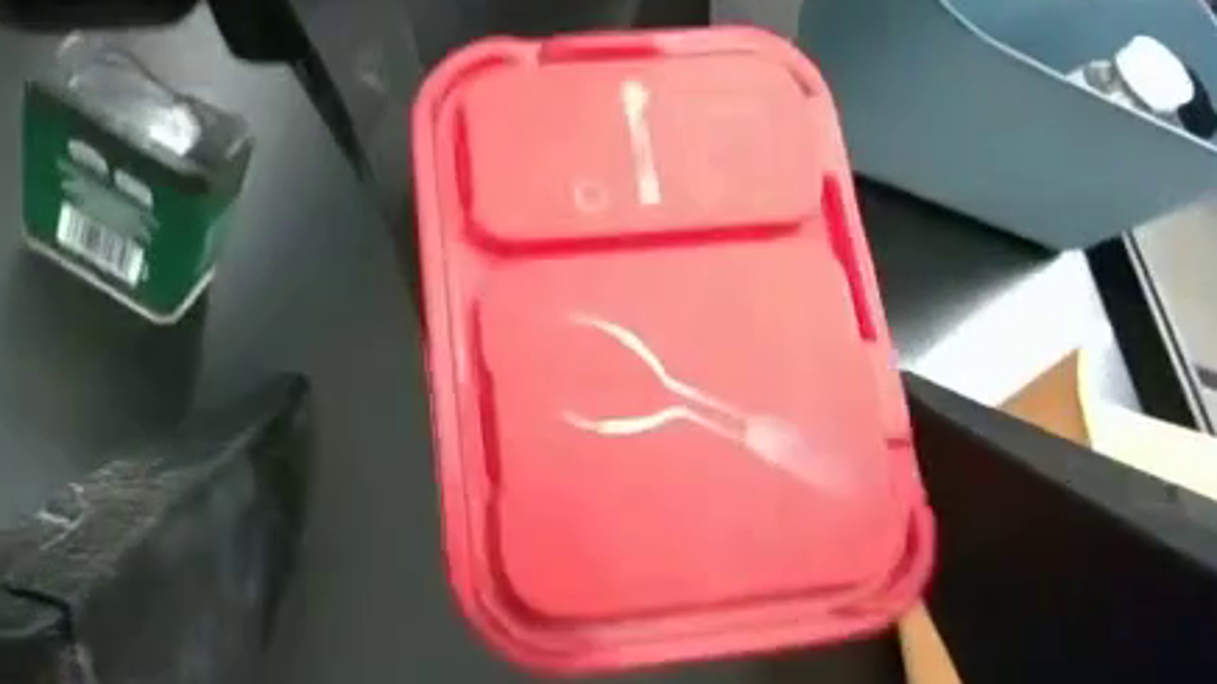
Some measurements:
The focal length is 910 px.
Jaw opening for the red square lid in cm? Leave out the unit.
4.4
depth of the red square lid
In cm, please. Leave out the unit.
8.0
